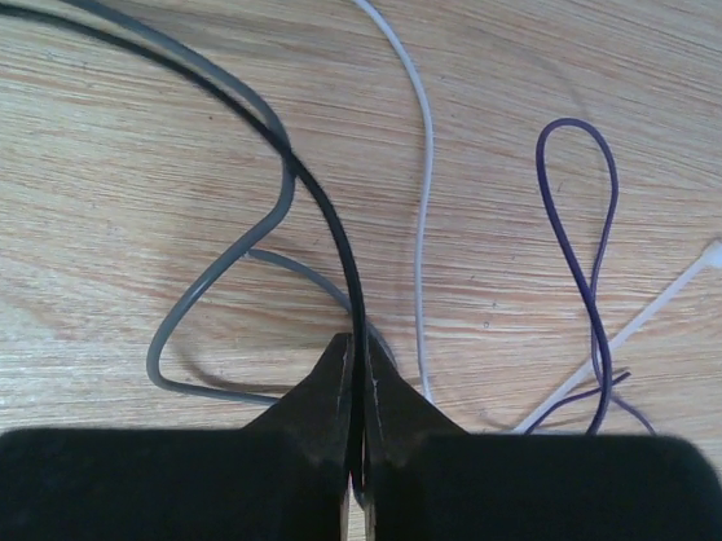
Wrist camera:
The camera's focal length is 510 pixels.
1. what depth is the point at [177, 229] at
Its depth is about 0.127m.
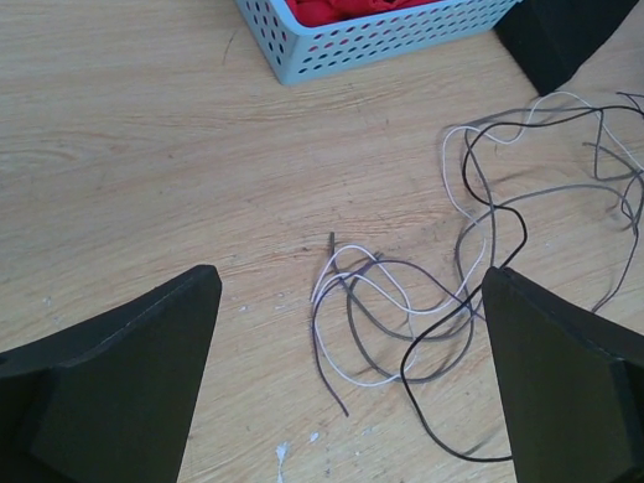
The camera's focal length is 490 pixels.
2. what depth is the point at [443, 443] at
Its depth is about 0.366m.
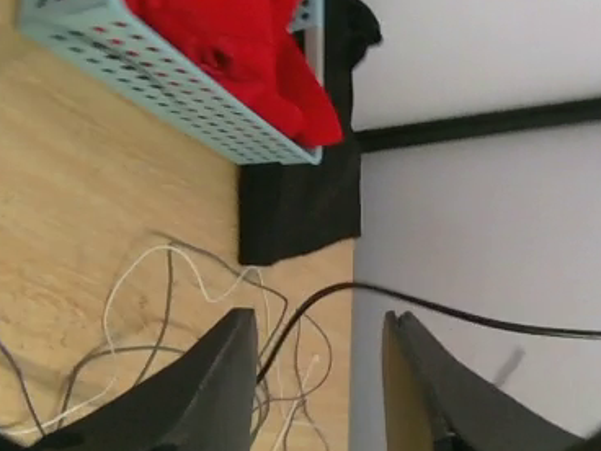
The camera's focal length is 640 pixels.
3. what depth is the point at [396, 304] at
Its depth is about 0.938m.
